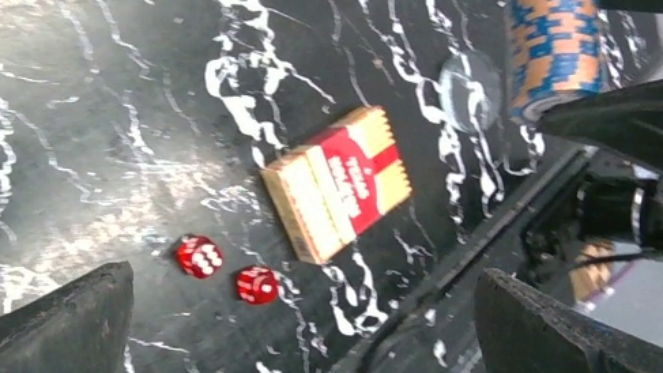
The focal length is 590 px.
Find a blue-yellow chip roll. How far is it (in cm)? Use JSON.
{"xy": [550, 18], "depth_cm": 24.6}
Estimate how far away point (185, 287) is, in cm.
33.0
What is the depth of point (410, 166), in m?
0.431
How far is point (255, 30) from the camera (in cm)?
34.5
